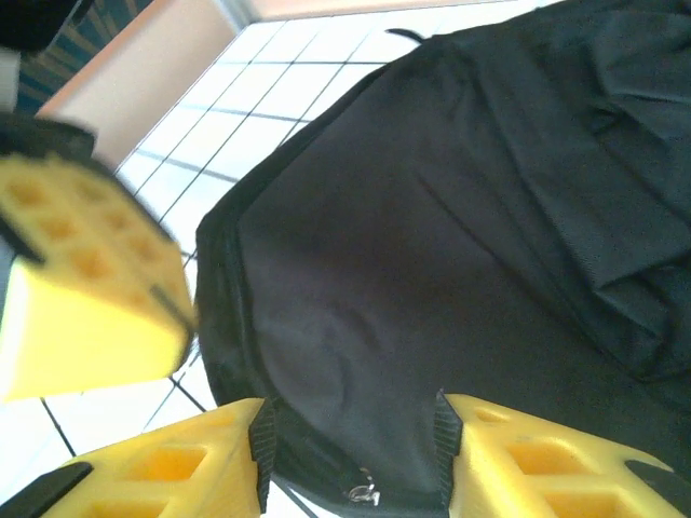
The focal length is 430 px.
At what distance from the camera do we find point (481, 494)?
2.73 inches

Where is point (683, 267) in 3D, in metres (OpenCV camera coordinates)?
(0.141, 0.001, 0.176)

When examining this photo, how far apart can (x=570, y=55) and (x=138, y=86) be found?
653 millimetres

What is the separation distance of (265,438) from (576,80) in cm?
26.3

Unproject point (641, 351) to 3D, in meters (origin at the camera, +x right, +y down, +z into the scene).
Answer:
(0.118, 0.035, 0.167)

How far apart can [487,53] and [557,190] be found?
0.394 ft

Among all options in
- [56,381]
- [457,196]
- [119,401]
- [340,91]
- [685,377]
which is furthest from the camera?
[340,91]

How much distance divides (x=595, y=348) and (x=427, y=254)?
0.09 meters

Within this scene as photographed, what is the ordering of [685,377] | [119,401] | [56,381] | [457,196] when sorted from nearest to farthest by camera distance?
[56,381] < [685,377] < [457,196] < [119,401]

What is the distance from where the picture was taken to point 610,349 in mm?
173

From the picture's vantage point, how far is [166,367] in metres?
0.11

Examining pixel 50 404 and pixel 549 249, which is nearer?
pixel 549 249

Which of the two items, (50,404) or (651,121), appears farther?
(50,404)

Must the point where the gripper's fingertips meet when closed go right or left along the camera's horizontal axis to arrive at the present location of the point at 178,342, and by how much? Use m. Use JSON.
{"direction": "left", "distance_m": 0.043}

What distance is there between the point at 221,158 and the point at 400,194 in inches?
13.43

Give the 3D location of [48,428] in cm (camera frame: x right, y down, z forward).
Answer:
(-28.2, 15.7, 40.0)

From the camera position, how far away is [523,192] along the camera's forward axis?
22.6cm

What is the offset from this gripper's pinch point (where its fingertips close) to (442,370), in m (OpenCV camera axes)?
(0.043, 0.016, 0.106)

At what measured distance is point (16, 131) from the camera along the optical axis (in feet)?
0.38

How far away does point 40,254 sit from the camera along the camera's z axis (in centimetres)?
9.1

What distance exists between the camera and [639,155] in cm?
21.0

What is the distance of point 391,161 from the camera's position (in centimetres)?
27.5

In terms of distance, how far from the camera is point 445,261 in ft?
0.74

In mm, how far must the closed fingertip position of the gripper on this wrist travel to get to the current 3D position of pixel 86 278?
68

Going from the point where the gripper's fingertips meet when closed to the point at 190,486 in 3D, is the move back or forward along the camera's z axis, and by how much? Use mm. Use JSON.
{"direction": "back", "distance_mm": 35}

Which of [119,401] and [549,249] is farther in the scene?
[119,401]

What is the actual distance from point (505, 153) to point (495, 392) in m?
0.13
